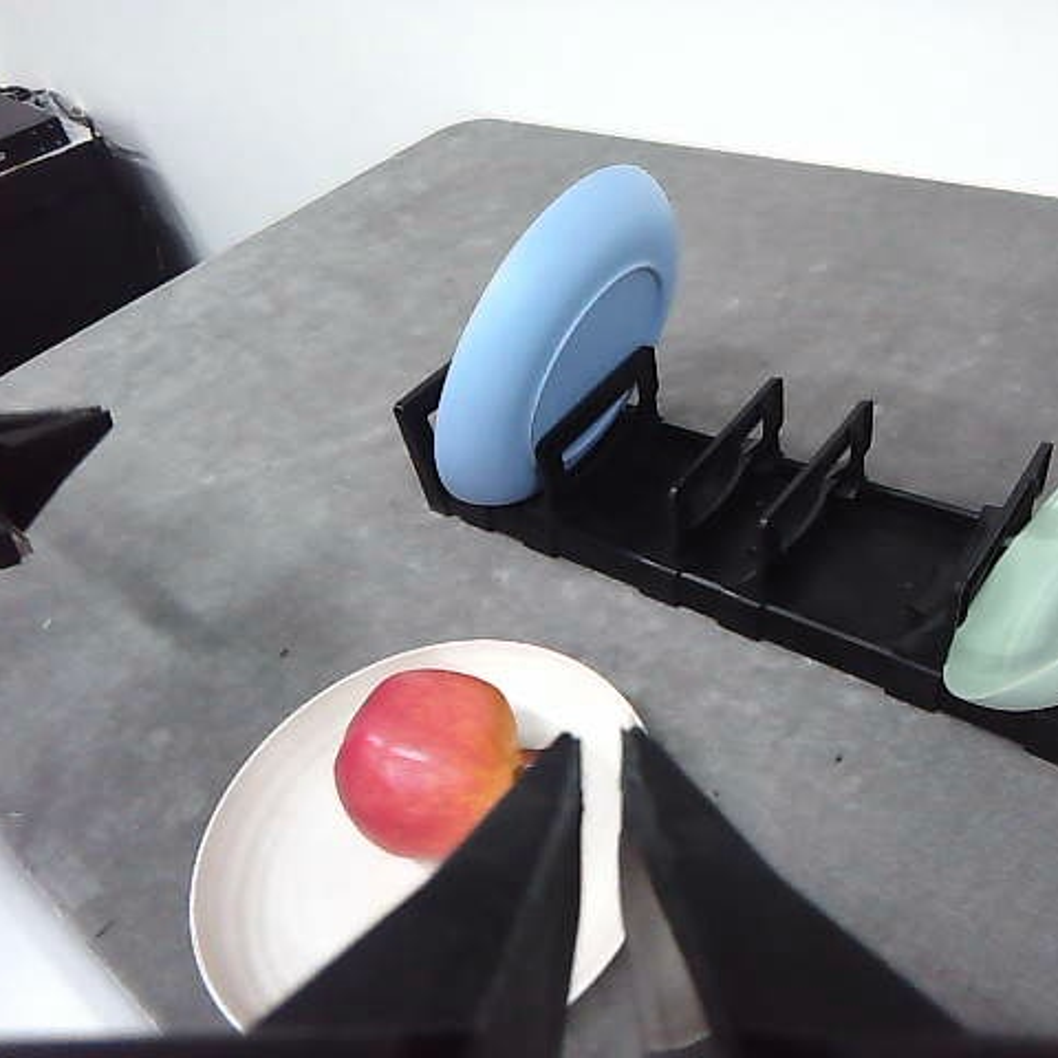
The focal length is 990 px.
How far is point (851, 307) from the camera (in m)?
0.695
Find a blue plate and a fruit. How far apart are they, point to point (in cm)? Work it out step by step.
Blue plate: pixel (576, 296), depth ≈ 46.7 cm
Fruit: pixel (430, 754), depth ≈ 39.8 cm
Gap across the image ≈ 20.7 cm
Depth gap = 46.7 − 39.8 = 6.9 cm
Distance = √(gap across the image² + depth gap²) = √(20.7² + 6.9²) = 21.8 cm
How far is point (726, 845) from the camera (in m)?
0.095
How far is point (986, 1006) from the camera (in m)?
0.355
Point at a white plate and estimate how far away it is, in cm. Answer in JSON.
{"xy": [294, 882], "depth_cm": 42.7}
